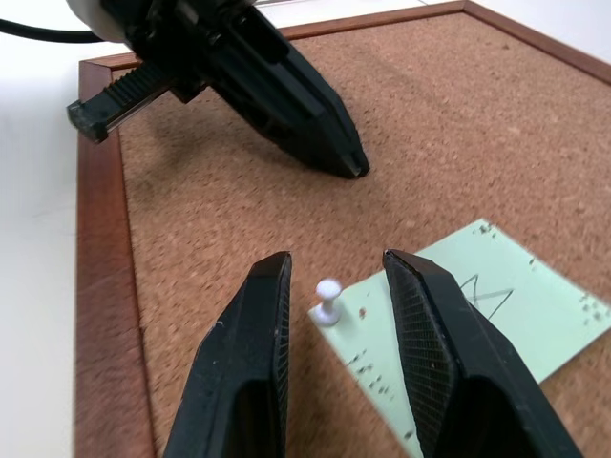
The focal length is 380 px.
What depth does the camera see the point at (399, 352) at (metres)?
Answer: 0.101
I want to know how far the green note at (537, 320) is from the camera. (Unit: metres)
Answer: 0.109
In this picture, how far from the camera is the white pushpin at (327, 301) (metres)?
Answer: 0.104
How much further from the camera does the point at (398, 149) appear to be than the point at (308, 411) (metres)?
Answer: 0.073
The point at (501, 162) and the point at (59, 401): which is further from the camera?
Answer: point at (501, 162)
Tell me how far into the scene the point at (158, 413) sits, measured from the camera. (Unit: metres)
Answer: 0.095
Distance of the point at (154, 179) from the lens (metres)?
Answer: 0.154
